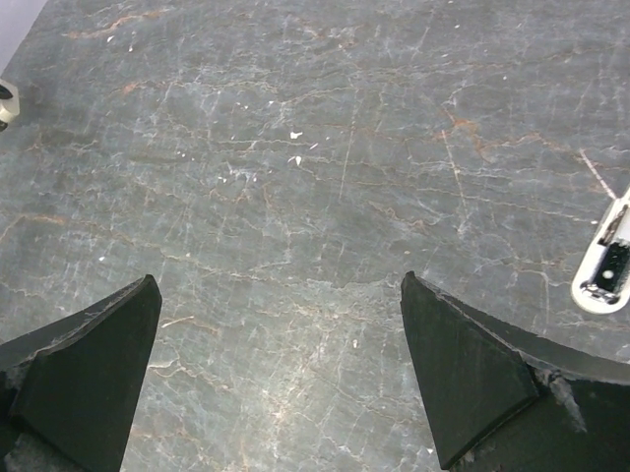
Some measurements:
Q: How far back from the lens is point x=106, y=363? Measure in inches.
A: 4.0 inches
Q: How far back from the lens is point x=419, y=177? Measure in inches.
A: 12.7 inches
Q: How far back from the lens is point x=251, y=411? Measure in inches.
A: 12.3 inches
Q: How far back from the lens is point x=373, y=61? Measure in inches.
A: 14.3 inches
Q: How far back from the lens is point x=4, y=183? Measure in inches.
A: 19.7 inches
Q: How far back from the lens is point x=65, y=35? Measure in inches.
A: 21.4 inches
